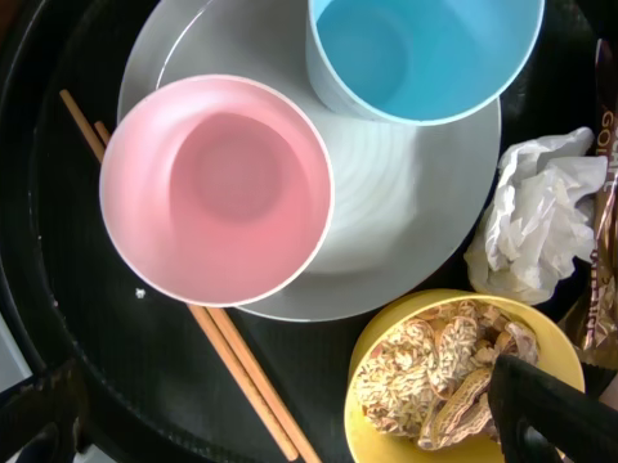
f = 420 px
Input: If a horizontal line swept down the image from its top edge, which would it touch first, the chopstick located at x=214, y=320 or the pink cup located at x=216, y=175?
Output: The pink cup.
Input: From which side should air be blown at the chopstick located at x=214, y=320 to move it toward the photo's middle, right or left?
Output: Left.
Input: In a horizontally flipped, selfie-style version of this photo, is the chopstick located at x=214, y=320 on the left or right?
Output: Right.
